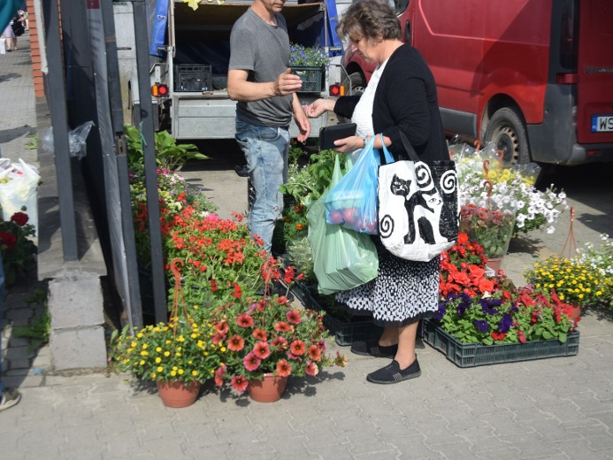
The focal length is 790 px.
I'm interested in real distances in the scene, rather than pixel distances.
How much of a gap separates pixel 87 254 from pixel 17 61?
18.8m

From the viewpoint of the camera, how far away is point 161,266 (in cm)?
418

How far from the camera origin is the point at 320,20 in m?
9.67

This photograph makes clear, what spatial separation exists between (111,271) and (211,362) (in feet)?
7.10

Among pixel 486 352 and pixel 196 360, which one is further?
pixel 486 352

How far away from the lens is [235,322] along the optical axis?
13.0 feet

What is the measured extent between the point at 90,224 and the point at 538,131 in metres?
4.73

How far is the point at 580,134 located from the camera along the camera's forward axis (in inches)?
298

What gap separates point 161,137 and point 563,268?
391 centimetres

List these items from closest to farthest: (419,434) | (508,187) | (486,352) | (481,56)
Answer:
(419,434) → (486,352) → (508,187) → (481,56)

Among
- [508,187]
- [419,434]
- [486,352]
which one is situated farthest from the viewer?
[508,187]

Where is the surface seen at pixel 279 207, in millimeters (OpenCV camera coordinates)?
(-180, -148, 5170)

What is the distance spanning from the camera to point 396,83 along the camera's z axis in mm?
3884

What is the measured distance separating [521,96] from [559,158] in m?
0.80

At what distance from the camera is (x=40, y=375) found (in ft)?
13.8

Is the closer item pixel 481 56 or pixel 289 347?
pixel 289 347

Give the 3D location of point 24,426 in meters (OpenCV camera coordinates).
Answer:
(-1.34, 0.94, 3.72)

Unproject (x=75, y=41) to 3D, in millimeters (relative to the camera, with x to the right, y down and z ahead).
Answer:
(-1951, -1596, 6630)

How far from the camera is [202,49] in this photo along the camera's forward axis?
1052 centimetres

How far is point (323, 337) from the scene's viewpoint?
4109 millimetres

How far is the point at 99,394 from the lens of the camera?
4.03m

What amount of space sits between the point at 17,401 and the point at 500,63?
20.5ft
